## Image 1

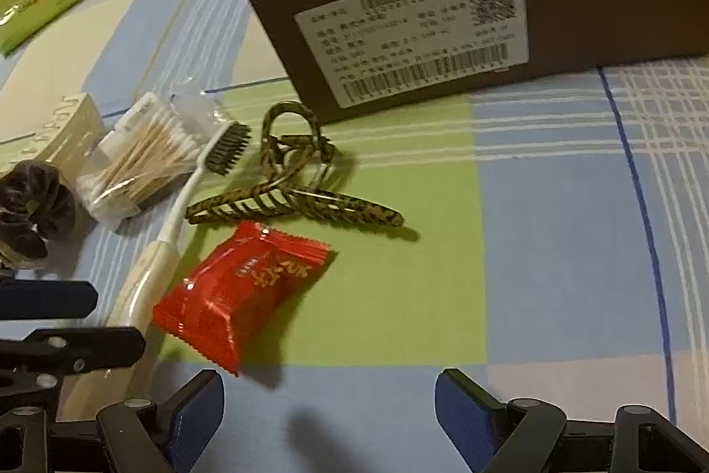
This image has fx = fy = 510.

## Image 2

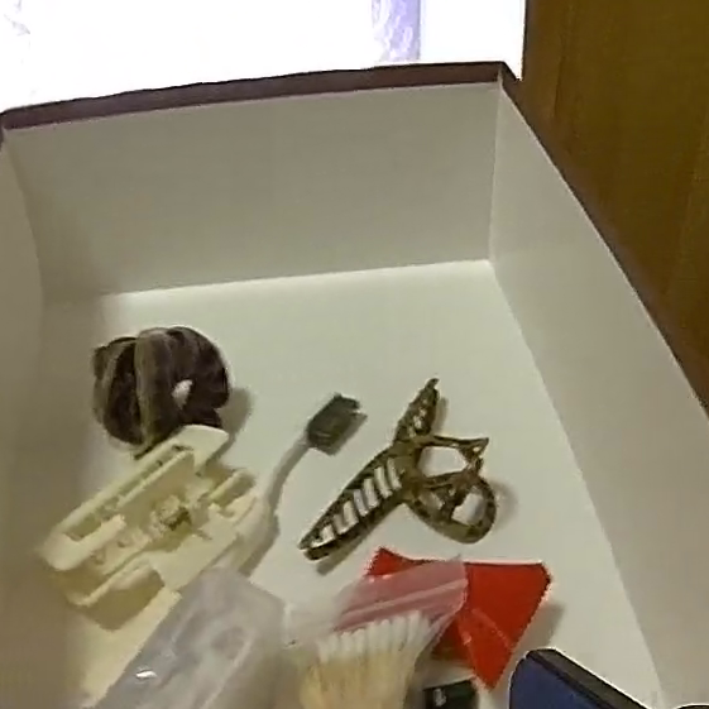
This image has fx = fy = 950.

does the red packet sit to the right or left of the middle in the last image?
right
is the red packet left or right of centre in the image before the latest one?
left
